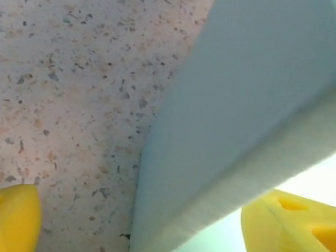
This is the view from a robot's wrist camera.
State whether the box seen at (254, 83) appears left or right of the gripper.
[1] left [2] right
[2] right
